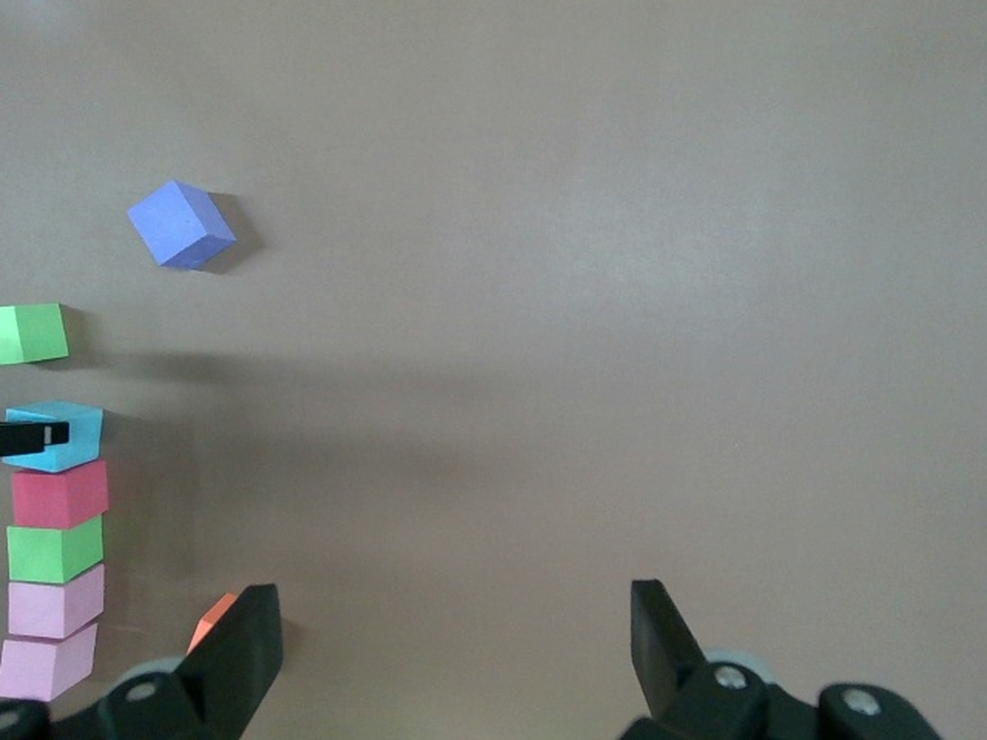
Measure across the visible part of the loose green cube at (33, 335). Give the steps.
Actual size ≈ 6.1 cm
Edge pixels: (32, 304), (35, 362)
Size in the image = √((35 - 32)² + (362 - 304)²) = 58 px
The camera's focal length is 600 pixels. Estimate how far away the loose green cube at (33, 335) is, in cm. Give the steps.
Depth = focal length × actual size / size in the image = 600 × 6.1 / 58 = 63.1 cm
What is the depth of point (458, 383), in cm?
64.1
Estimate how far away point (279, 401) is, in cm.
65.8
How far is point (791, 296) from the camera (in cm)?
60.5
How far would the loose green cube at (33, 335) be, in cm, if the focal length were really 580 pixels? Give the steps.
Depth = focal length × actual size / size in the image = 580 × 6.1 / 58 = 61.0 cm
